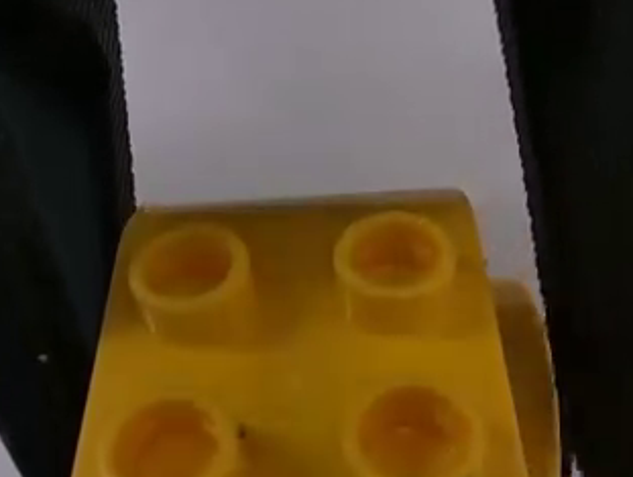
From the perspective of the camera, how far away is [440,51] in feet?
0.627

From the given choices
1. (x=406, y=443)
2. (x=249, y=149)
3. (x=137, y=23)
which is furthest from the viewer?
(x=137, y=23)

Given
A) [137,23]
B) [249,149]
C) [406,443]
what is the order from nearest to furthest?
[406,443], [249,149], [137,23]

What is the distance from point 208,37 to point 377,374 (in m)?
0.156

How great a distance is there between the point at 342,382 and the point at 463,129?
11.8 centimetres

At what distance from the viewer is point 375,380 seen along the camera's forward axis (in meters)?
0.061

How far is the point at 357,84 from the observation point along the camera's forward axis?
184mm

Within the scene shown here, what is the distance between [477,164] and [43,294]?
0.113m

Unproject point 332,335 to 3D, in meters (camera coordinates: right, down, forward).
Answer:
(0.001, 0.008, 0.065)

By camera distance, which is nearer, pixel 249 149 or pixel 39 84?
pixel 39 84

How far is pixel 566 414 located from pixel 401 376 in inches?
1.26

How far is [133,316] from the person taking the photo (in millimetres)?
68

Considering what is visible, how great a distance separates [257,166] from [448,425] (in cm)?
11.6

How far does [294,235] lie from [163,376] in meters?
0.018

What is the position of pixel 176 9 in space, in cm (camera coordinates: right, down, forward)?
(-3.6, -5.9, 21.3)

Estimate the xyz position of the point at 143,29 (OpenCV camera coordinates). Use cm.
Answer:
(-4.4, -5.2, 20.8)

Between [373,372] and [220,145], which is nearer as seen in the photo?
[373,372]

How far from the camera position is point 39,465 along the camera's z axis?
0.230ft

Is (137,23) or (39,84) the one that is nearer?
(39,84)

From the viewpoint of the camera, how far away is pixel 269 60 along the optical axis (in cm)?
19.3

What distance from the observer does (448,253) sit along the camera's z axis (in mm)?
66

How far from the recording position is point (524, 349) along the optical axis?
0.085 meters

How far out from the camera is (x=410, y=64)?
0.189 m
